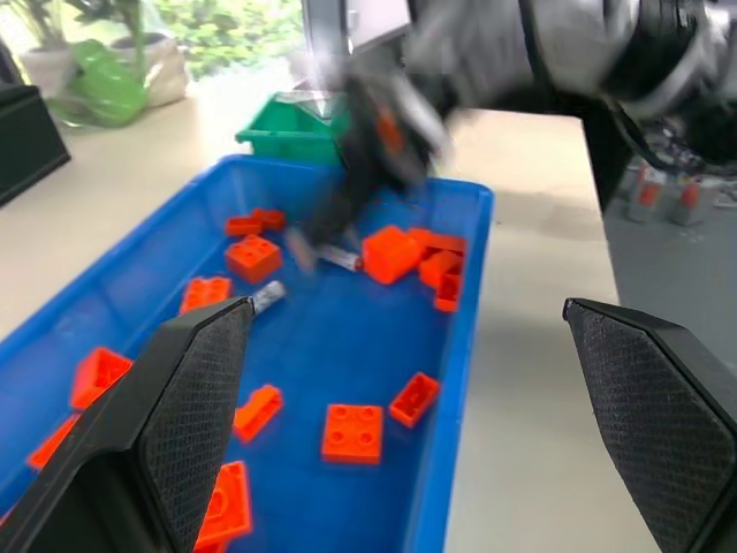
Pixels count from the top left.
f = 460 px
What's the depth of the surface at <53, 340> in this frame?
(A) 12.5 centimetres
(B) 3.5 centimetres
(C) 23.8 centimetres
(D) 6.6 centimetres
C
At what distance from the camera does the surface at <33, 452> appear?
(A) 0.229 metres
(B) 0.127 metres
A
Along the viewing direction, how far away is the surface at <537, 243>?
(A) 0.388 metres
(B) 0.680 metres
A
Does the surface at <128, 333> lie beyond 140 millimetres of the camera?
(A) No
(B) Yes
B
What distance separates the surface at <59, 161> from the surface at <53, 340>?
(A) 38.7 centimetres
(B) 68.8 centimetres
A
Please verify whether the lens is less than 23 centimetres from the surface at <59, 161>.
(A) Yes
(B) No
B
